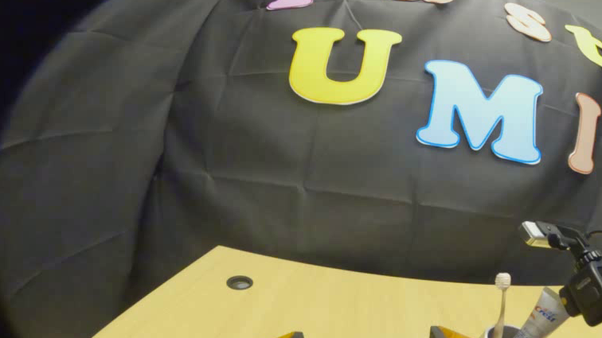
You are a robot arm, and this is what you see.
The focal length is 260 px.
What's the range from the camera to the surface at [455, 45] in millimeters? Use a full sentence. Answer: The scene depth at the surface at [455, 45] is 591 mm.
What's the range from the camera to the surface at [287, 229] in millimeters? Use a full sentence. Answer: The scene depth at the surface at [287, 229] is 705 mm.
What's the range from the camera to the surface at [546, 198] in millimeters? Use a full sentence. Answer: The scene depth at the surface at [546, 198] is 471 mm.
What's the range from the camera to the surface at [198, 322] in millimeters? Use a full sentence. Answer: The scene depth at the surface at [198, 322] is 319 mm.
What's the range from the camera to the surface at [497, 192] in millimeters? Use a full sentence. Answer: The scene depth at the surface at [497, 192] is 537 mm.
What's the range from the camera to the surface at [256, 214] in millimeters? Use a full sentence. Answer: The scene depth at the surface at [256, 214] is 730 mm.
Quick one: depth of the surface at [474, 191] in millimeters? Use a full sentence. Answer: The z-distance from the camera to the surface at [474, 191] is 562 mm.
